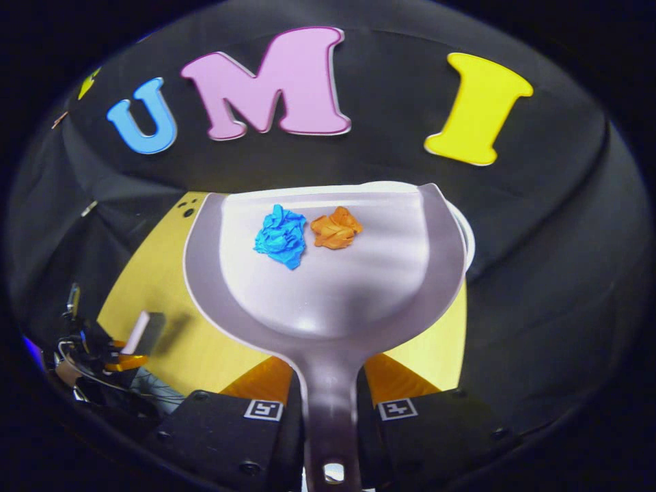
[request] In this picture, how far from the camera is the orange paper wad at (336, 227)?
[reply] 178 millimetres
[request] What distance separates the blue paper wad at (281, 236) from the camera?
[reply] 175 millimetres
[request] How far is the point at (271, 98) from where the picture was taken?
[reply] 338 millimetres
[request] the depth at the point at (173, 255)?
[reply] 487 millimetres
